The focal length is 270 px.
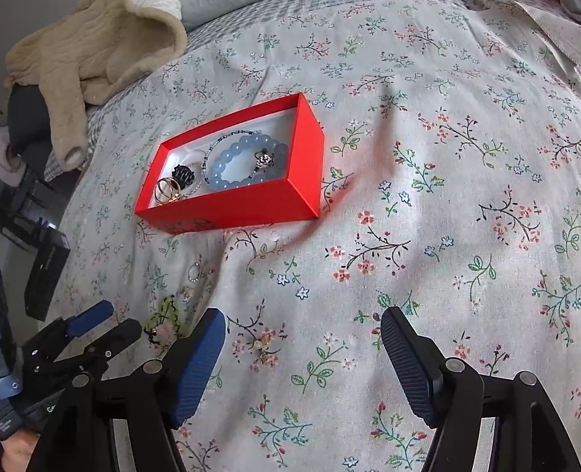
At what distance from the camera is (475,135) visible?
190 millimetres

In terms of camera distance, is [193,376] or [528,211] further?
[528,211]

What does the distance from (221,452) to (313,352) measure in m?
0.11

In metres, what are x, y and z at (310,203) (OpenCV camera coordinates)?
(0.015, -0.025, 0.202)

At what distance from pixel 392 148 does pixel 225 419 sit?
0.827 feet

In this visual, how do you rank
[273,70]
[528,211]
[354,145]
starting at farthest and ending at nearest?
[273,70]
[354,145]
[528,211]

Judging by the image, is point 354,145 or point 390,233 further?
point 354,145

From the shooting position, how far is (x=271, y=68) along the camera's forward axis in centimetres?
36.2

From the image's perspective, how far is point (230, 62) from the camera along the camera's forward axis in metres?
0.39

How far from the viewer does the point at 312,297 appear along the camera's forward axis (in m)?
0.19

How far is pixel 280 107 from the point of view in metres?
0.22

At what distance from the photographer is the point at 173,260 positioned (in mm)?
274

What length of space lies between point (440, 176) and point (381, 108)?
0.318 feet

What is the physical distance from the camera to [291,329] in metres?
0.19

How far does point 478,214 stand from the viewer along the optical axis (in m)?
0.17

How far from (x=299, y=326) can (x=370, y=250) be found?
0.07 m

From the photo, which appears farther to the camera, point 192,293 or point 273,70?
point 273,70

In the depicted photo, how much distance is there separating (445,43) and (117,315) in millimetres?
550

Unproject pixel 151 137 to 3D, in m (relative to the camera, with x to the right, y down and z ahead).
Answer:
(-0.253, -0.178, 0.426)

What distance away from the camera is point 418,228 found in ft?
0.61

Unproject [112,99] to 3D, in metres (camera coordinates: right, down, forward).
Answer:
(-0.551, -0.420, 0.632)

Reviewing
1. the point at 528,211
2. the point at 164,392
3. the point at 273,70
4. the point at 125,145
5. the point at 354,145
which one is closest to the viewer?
the point at 164,392

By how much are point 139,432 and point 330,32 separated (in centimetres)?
46.1
